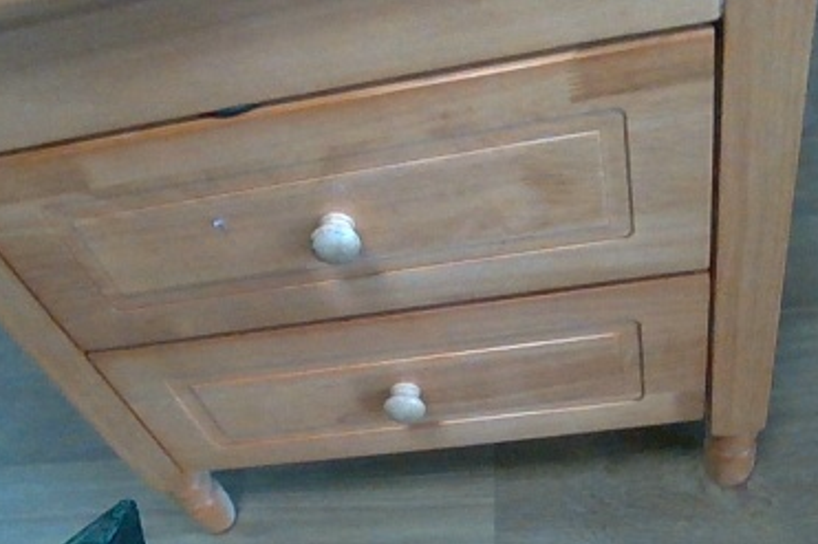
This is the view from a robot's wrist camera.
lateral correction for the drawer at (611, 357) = right
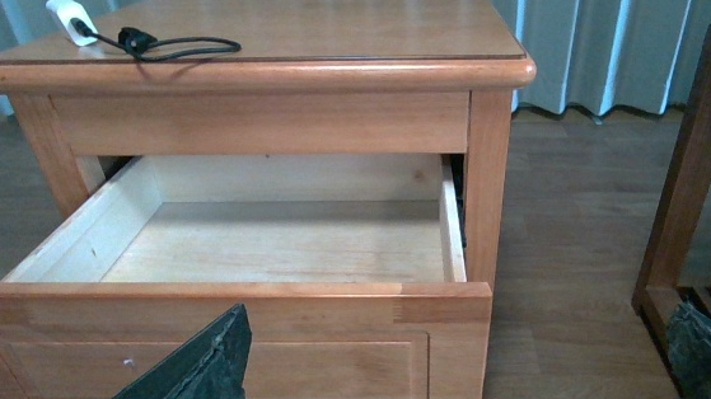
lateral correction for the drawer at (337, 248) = left
